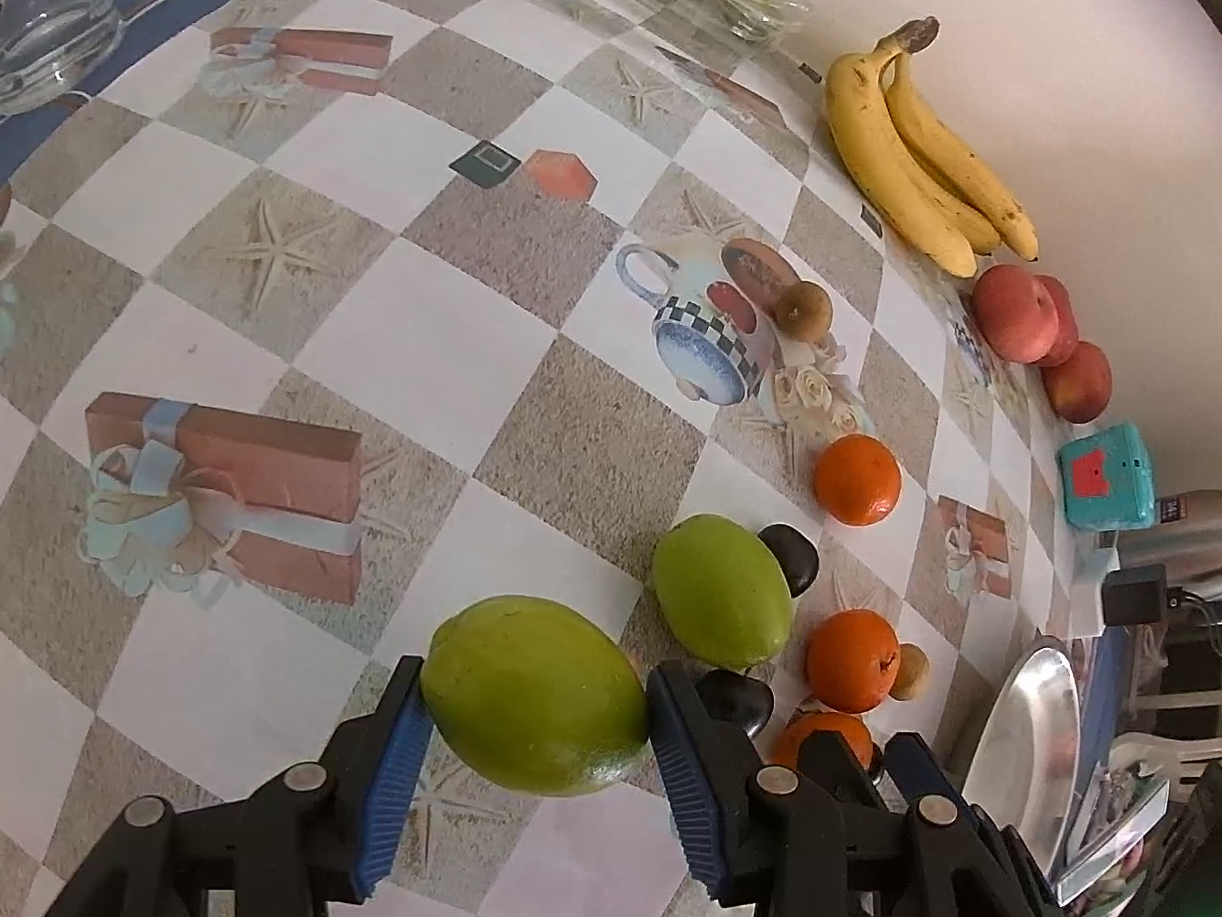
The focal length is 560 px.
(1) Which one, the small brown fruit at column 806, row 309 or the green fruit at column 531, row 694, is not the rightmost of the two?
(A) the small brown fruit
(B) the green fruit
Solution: B
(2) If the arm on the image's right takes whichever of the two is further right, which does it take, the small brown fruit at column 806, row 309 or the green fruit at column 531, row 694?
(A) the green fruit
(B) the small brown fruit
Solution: B
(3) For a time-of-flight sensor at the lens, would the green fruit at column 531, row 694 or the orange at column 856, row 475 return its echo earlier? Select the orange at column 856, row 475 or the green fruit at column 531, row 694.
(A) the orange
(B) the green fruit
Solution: B
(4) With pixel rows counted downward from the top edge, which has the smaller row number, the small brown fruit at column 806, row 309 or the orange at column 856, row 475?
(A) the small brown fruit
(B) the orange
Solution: A
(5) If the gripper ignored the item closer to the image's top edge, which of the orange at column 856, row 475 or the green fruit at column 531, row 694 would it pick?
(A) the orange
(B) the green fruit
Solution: B
